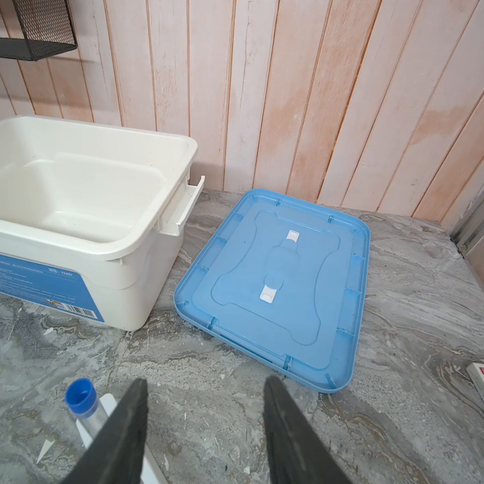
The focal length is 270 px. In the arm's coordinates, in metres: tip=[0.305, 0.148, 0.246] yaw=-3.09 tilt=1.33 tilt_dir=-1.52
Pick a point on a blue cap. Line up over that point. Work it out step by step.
Blue cap: at (80, 394)
Spot straight below the gripper: below the picture
Error right in the picture ≈ -0.075 m
Error up in the picture ≈ 0.029 m
Picture right, in the arm's axes = (cos(yaw), sin(yaw)) = (cos(-3.09), sin(-3.09)) = (-0.999, -0.052)
Picture up, in the arm's axes = (-sin(yaw), cos(yaw)) = (0.052, -0.999)
Move = error right · picture right + error up · picture up = -0.075 · (-0.999, -0.052) + 0.029 · (0.052, -0.999) = (0.076, -0.025) m
New position = tip + move = (0.305, 0.148) + (0.076, -0.025) = (0.381, 0.123) m
Length of the move = √(0.076² + (-0.025)²) = 0.080 m
Already lined up (within 0.02 m)? 0.080 ≥ 0.02, so no
